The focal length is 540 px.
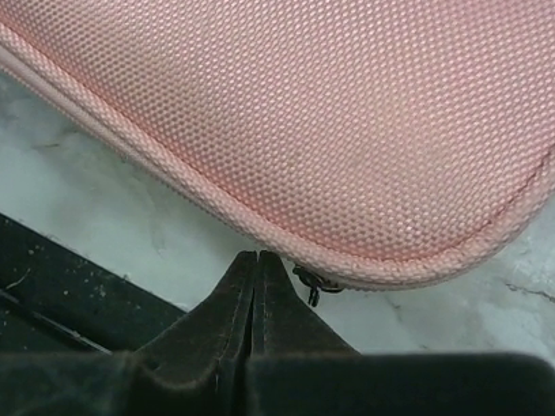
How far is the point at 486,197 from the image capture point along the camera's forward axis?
0.10 m

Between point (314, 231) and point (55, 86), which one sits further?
point (55, 86)

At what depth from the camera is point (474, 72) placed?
105 millimetres

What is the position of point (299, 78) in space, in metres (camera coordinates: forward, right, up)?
(0.113, 0.005, 0.028)

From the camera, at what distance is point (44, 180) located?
0.22m

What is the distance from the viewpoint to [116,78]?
12.3 centimetres

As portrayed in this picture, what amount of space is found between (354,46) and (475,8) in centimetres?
2.6

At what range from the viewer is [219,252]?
0.21 metres

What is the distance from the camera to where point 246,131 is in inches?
4.45

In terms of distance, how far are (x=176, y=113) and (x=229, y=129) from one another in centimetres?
1.4

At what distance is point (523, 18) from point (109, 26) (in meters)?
0.09

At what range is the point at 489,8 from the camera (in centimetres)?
10.8

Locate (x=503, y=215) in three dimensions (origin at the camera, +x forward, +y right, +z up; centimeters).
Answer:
(10.0, 4.3, -0.1)

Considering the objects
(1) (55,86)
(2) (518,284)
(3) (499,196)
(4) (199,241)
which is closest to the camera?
(3) (499,196)

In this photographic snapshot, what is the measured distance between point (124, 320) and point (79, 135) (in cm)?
7.9

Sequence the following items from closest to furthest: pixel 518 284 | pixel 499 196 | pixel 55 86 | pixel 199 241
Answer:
pixel 499 196, pixel 55 86, pixel 518 284, pixel 199 241

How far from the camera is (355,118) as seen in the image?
10.8 centimetres

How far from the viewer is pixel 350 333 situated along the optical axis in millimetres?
195

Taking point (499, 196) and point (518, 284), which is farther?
point (518, 284)

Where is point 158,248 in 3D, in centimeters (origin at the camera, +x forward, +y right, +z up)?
(21.1, -4.7, -1.6)

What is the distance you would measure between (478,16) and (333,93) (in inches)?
1.31

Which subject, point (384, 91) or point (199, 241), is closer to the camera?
point (384, 91)

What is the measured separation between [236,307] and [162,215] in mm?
118
